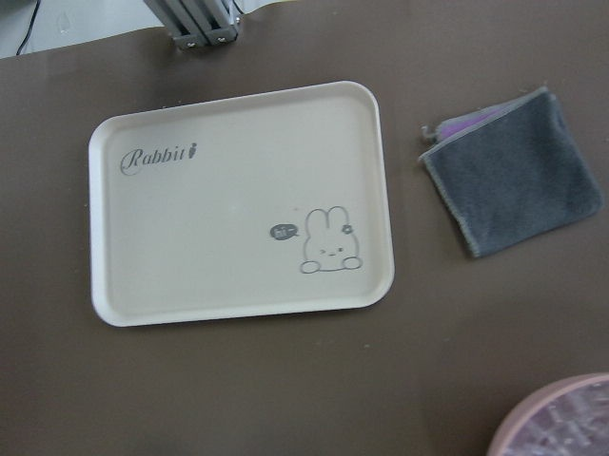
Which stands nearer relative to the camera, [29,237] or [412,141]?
[412,141]

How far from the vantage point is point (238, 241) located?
448mm

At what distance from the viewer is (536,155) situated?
0.401 m

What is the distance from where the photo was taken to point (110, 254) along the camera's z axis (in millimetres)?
468

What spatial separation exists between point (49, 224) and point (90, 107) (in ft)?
0.451

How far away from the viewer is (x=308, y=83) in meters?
0.450

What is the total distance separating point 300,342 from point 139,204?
0.731 ft

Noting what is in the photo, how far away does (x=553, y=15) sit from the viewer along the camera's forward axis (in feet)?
1.375

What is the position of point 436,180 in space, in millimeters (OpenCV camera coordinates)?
(124, -43, 417)

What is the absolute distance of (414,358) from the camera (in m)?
0.412

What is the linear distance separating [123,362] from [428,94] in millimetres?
412

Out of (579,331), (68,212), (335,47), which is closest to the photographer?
(579,331)

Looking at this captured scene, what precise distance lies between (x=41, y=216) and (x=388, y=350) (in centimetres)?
39.9

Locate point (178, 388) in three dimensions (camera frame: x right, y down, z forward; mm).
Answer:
(-129, 164, 444)

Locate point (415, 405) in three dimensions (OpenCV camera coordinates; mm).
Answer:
(102, 166, 408)

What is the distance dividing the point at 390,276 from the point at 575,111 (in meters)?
0.231

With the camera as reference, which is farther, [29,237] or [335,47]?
[29,237]

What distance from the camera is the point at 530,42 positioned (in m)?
0.420

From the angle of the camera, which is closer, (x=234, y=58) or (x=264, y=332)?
(x=264, y=332)

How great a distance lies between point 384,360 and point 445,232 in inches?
5.30

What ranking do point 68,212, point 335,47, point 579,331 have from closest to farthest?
point 579,331 → point 335,47 → point 68,212

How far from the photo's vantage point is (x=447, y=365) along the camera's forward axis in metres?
0.407

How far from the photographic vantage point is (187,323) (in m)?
0.449
